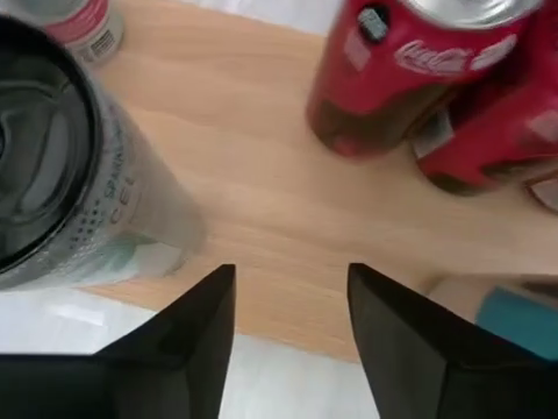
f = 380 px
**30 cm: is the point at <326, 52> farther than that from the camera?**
Nope.

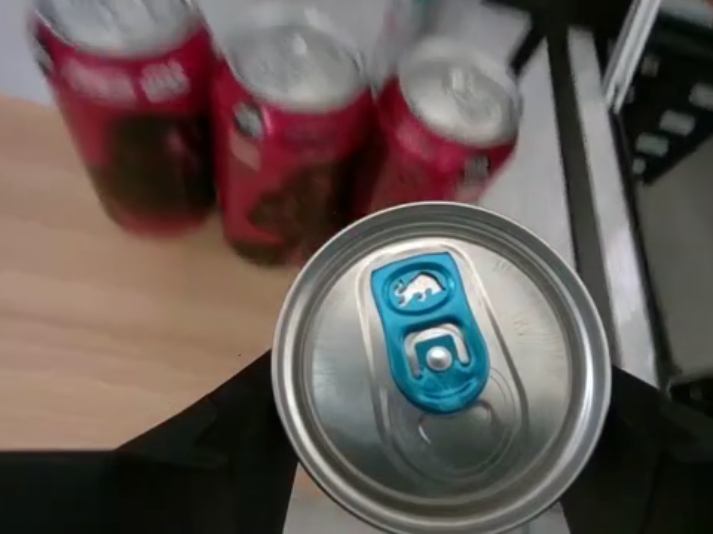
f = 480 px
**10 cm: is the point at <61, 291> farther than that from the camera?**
Yep.

